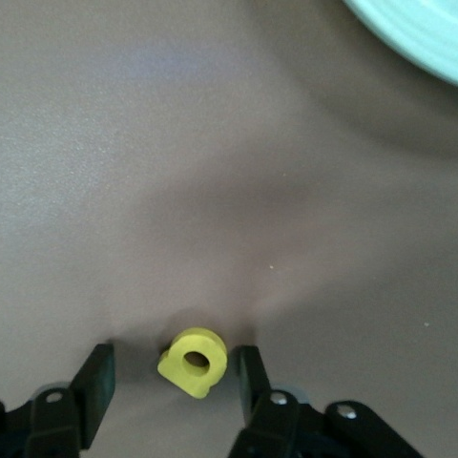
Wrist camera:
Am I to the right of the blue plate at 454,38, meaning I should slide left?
No
